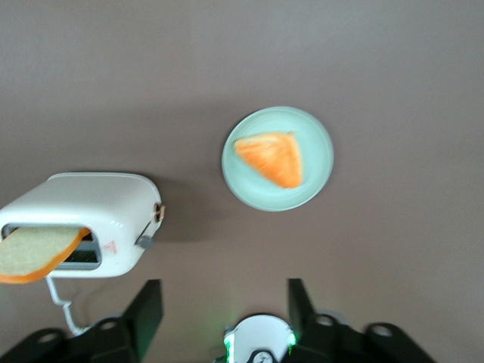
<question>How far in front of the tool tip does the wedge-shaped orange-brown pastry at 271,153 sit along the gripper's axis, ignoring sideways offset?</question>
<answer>36.4 cm</answer>
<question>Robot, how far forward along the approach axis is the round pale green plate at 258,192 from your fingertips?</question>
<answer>42.4 cm</answer>
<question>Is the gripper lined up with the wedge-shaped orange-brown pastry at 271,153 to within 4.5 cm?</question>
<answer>No</answer>
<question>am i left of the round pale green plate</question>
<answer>Yes</answer>
